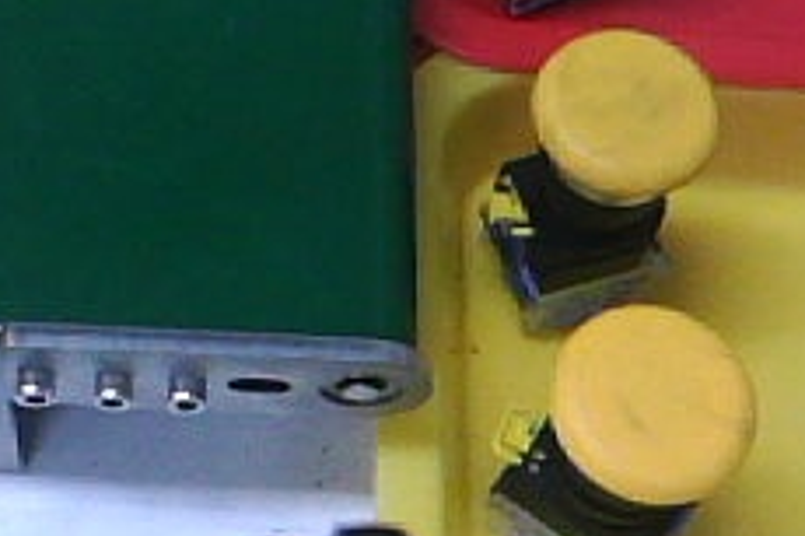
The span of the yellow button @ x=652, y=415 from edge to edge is 0.037 metres.
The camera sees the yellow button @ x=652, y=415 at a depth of 0.314 metres.
